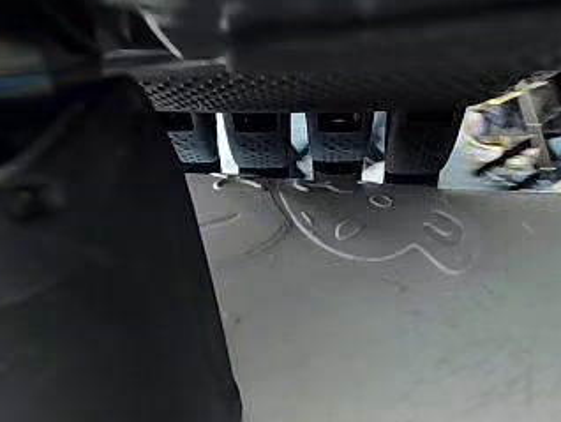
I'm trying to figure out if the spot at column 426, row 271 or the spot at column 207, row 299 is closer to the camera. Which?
The spot at column 207, row 299
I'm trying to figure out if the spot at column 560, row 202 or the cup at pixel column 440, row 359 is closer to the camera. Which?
The cup at pixel column 440, row 359
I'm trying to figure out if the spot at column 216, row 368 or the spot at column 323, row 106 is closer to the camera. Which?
The spot at column 216, row 368
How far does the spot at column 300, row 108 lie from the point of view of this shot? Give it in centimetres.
8.9 cm
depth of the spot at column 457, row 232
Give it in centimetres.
9.7 cm
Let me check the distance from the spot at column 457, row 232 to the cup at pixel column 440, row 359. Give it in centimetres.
2.5 cm
